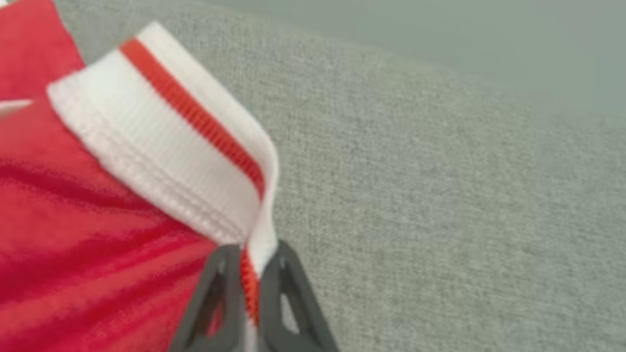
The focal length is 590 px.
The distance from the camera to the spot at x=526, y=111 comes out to 8.9 inches.
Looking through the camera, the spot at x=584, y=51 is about 22.8 inches away.
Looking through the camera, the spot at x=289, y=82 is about 7.5 inches away.
